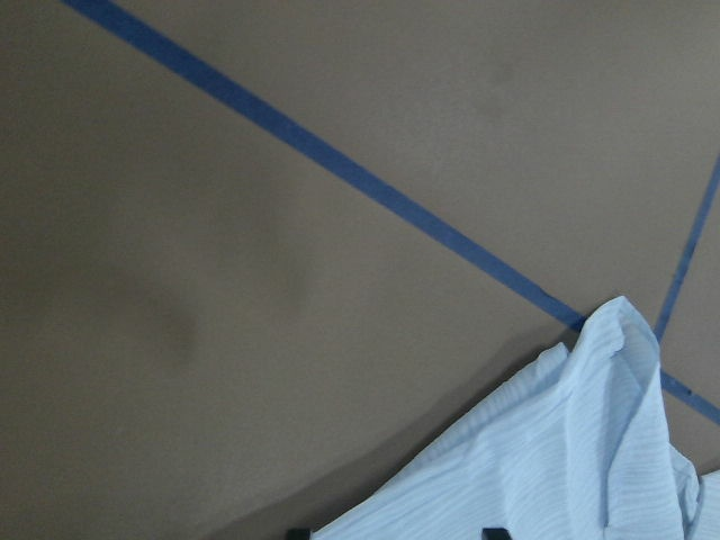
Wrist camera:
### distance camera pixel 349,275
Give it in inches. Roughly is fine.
It's 9 inches away.

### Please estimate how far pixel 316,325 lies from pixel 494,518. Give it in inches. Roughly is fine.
About 5 inches, straight-line.

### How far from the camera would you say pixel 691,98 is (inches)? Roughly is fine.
13 inches.

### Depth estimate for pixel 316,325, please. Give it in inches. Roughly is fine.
About 9 inches.

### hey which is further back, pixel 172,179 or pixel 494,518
Pixel 494,518 is further.

